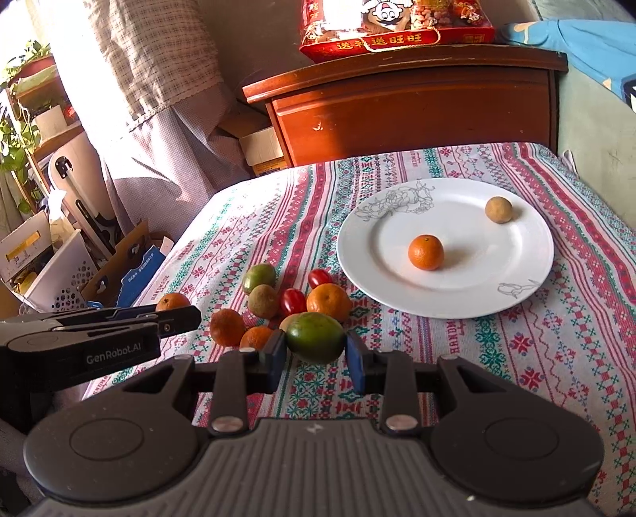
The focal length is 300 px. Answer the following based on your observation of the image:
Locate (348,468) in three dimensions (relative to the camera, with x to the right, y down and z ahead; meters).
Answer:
(0.006, 0.036, 0.044)

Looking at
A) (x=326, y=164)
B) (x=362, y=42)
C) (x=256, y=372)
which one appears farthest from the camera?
(x=362, y=42)

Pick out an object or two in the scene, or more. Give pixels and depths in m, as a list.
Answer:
- plate [513,290]: 0.179 m

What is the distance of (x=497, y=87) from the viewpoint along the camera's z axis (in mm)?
296

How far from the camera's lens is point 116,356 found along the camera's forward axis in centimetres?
12.5

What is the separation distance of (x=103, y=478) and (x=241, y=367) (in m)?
0.054

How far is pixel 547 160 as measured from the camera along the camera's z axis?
301 millimetres

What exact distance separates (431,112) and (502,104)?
0.113 m

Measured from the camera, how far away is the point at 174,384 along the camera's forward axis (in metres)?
0.069

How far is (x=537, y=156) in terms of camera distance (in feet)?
1.050

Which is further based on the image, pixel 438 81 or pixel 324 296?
pixel 438 81

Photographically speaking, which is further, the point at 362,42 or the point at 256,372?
the point at 362,42

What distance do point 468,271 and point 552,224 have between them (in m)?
0.125

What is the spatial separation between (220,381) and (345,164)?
0.390 metres

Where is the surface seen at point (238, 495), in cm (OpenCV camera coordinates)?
(-1.2, 3.7, 3.7)

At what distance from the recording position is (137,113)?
1.553 feet

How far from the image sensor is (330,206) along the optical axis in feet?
1.164

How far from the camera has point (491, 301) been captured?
0.178 m
